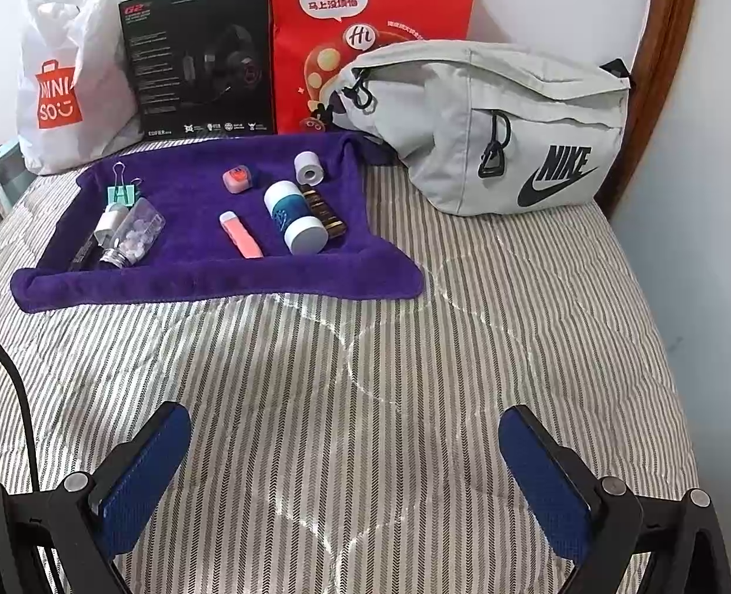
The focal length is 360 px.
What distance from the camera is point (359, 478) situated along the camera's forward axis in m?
0.212

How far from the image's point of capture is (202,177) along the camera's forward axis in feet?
1.254

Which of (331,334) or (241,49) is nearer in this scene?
(331,334)

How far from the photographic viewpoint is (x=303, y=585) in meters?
0.165

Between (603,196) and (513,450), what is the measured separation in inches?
25.58

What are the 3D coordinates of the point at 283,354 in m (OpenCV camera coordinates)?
(-0.061, 0.043, 0.263)

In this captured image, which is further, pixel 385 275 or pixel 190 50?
pixel 190 50

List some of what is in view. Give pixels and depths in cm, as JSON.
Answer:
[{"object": "striped quilted bedcover", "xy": [396, 400], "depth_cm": 24.9}]

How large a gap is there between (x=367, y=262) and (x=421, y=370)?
0.301 feet

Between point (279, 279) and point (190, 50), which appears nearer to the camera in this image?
point (279, 279)

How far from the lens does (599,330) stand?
0.304 m

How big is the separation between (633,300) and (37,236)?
0.736m

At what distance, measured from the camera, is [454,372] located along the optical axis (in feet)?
0.871

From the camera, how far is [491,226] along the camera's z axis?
380 millimetres

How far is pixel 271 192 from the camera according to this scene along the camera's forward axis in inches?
12.59

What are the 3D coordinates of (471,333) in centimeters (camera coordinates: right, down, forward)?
(8.8, 3.0, 28.9)

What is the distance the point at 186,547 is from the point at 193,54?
51.6 centimetres

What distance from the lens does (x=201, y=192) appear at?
0.366m
